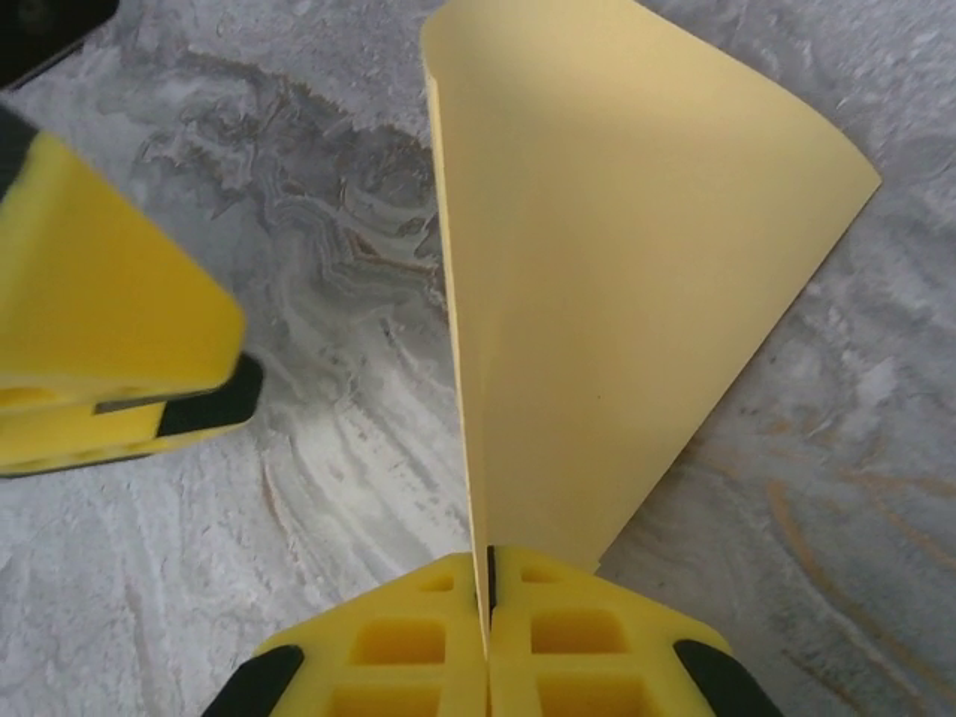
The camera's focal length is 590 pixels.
How far must I translate sideways so my jaws align with the folded yellow sheet at <598, 299>?
[1] left 2.8 cm [2] right 2.8 cm
2
Along the tool's pointing axis, how far past the tip is the folded yellow sheet at <598, 299>?
[1] 10.5 cm [2] 6.3 cm
2
